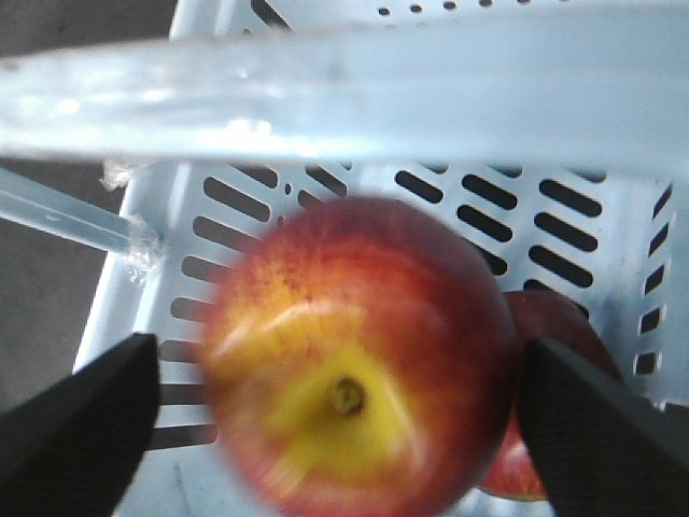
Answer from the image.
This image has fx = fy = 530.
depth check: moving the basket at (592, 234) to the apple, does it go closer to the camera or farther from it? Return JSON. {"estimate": "closer"}
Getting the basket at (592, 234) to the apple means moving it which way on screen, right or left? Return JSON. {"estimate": "left"}
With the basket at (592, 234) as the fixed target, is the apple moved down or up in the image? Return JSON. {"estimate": "up"}
